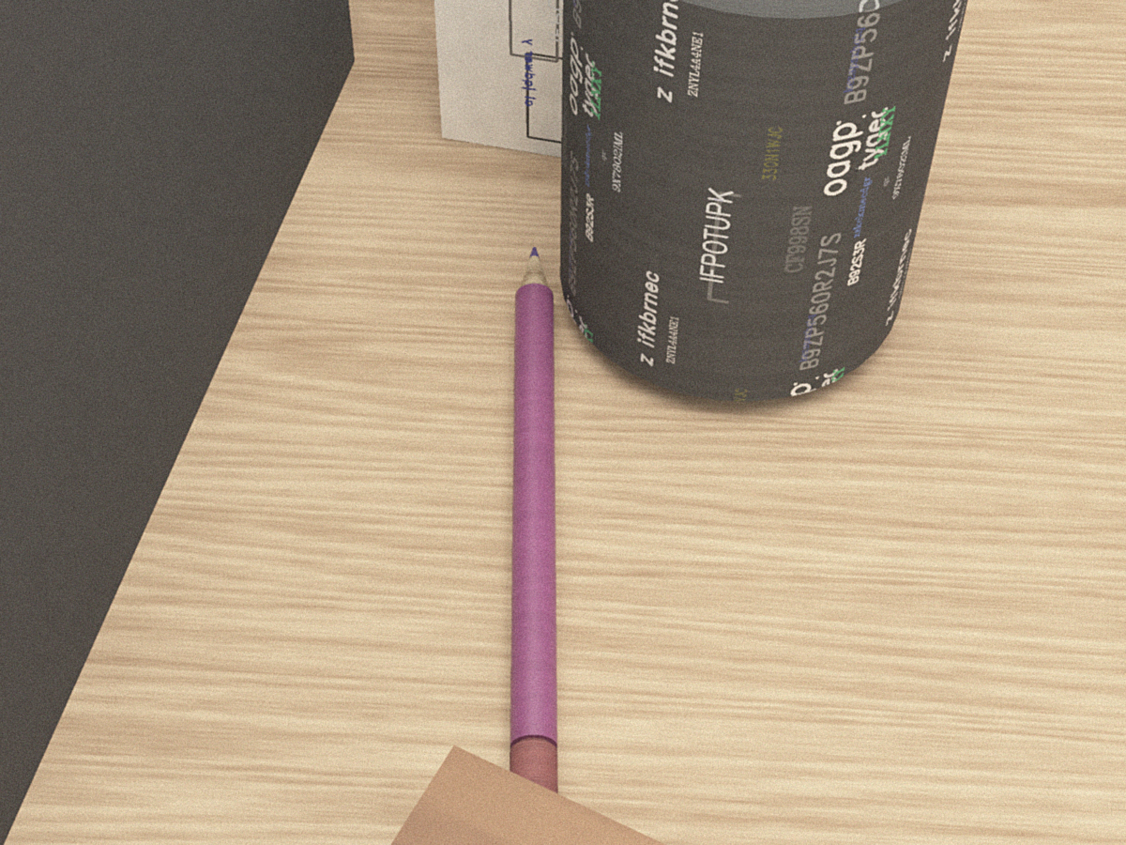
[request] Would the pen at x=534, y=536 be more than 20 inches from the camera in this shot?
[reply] no
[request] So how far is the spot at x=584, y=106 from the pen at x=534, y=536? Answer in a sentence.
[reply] Going straight from the spot at x=584, y=106 to the pen at x=534, y=536 covers 3.0 inches.
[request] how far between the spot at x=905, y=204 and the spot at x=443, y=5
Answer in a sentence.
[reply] The estimated distance from the spot at x=443, y=5 to the spot at x=905, y=204 is 4.3 inches.
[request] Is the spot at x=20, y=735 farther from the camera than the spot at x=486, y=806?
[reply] yes
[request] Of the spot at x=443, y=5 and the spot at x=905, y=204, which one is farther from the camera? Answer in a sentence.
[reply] Comparing the spot at x=443, y=5 and the spot at x=905, y=204, the more distant object is the spot at x=443, y=5.
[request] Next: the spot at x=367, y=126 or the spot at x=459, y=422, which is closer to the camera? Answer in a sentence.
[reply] Of the spot at x=367, y=126 and the spot at x=459, y=422, the shallower in depth is the spot at x=459, y=422.
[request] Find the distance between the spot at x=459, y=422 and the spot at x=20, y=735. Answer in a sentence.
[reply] The spot at x=459, y=422 and the spot at x=20, y=735 sit about 4.0 inches from each other.
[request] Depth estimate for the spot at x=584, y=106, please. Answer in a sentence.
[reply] The depth of the spot at x=584, y=106 is 11.9 inches.
